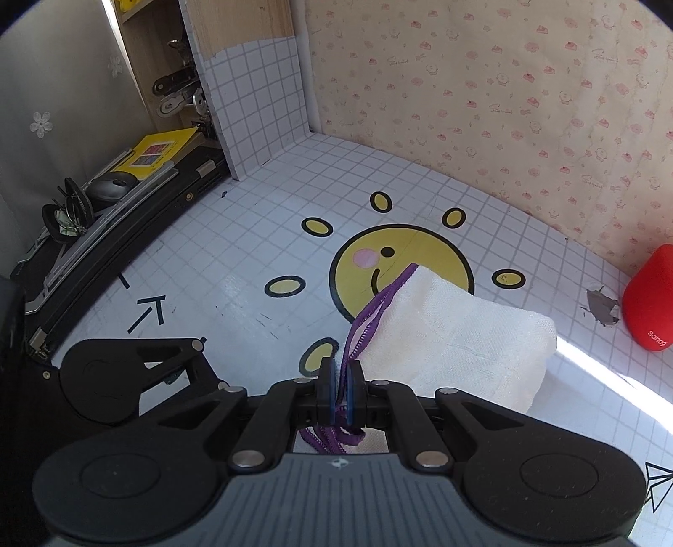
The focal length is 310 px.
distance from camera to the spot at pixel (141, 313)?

0.249 metres from the camera.

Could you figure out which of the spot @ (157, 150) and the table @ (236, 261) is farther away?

The spot @ (157, 150) lies farther out.

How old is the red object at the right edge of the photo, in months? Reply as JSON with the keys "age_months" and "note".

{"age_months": null, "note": "The photo can't show how old the red object is."}

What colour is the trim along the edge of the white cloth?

Purple

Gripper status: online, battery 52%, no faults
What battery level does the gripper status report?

52%

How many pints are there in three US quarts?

There are six pints in three US quarts.

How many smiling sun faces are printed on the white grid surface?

There is one smiling sun face.

